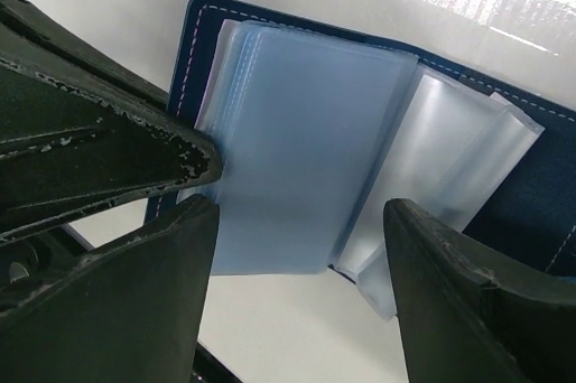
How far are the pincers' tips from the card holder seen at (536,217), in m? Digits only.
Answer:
0.081
